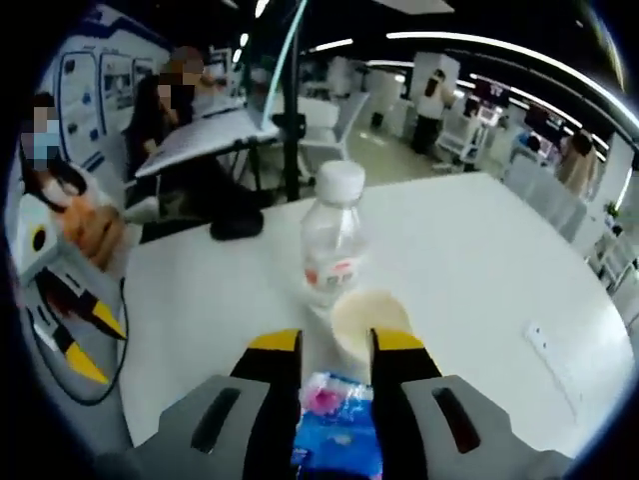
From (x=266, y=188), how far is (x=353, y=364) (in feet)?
5.237

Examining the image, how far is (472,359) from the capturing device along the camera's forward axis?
0.615 ft

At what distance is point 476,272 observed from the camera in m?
0.298

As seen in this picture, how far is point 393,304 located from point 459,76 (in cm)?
376.1

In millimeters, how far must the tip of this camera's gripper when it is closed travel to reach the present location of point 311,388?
88

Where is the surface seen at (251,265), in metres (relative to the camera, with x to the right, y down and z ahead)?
(-0.112, 0.044, 0.292)

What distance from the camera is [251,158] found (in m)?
1.405

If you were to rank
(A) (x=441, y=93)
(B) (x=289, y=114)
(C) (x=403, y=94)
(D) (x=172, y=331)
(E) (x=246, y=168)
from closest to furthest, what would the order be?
(D) (x=172, y=331)
(B) (x=289, y=114)
(E) (x=246, y=168)
(A) (x=441, y=93)
(C) (x=403, y=94)

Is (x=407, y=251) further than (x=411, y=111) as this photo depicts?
No

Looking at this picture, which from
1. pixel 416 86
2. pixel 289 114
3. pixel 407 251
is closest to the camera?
pixel 407 251

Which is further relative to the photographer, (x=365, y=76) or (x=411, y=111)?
(x=365, y=76)

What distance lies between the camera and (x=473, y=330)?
0.219m

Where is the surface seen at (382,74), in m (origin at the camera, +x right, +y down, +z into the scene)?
(1.054, -3.090, 3.135)

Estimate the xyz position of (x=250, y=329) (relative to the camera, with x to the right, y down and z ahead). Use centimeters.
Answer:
(-9.1, 11.0, 21.9)

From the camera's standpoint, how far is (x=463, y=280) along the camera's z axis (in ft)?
0.936

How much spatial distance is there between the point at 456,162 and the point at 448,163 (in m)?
0.183

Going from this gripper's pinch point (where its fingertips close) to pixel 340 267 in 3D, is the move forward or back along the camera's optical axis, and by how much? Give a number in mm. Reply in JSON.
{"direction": "forward", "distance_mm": 46}

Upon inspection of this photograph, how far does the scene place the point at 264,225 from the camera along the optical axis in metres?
0.360

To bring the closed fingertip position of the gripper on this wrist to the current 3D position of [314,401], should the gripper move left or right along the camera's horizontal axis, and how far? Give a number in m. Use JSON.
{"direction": "left", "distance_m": 0.023}

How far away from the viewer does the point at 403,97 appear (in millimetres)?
3120

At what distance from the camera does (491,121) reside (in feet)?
6.781

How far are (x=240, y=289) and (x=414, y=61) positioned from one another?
423.1cm

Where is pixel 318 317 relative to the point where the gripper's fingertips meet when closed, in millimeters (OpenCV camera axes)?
(-23, 43, 111)

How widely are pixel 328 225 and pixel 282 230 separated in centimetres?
21.1

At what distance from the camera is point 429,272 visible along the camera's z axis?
298 mm

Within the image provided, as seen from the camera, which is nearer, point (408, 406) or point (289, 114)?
point (408, 406)
